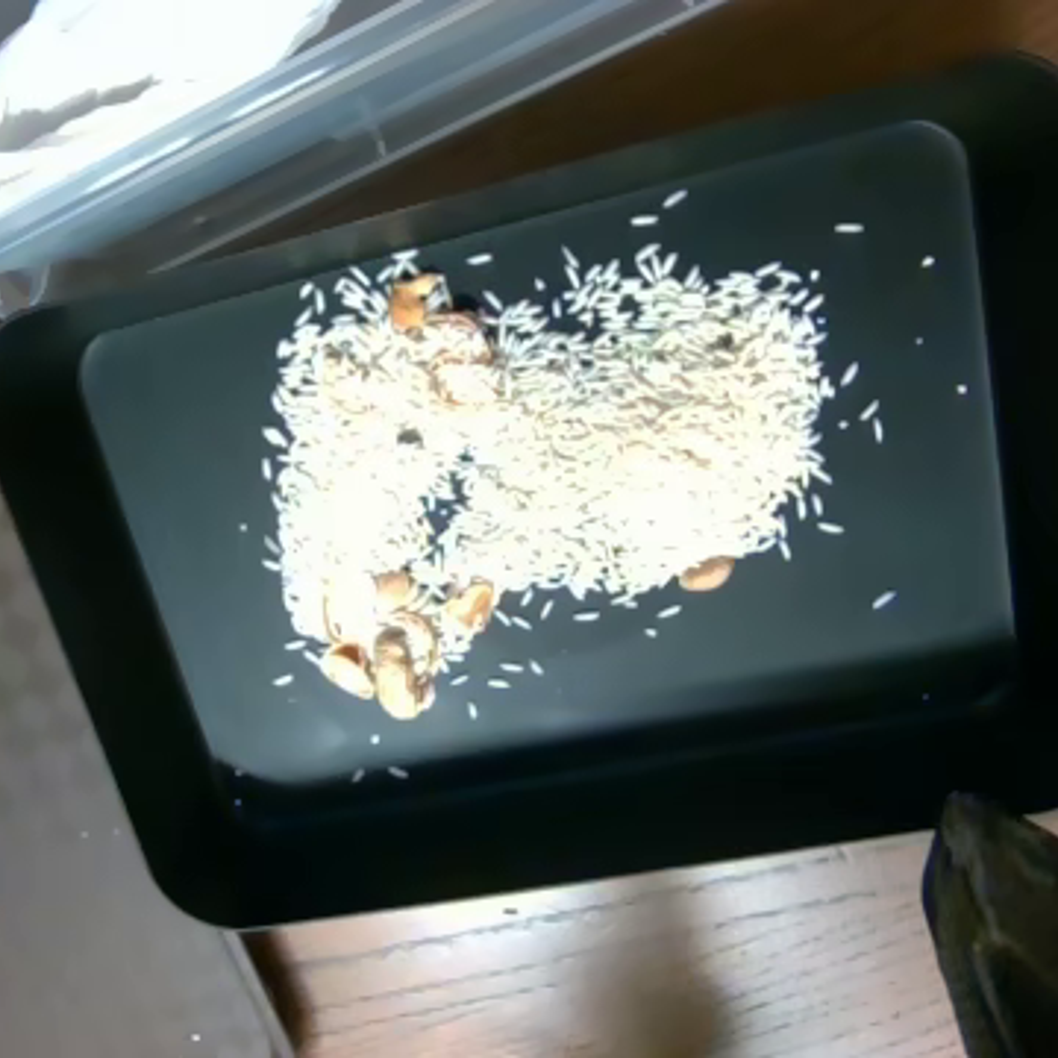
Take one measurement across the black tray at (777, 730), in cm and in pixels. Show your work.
Physical size ≈ 19.0 cm
Opposite edges: (513, 184), (682, 863)
Size in pixels = √((682 - 513)² + (863 - 184)²) = 700 px
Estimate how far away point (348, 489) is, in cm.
27.9
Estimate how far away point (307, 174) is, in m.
0.26
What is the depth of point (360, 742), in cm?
30.6
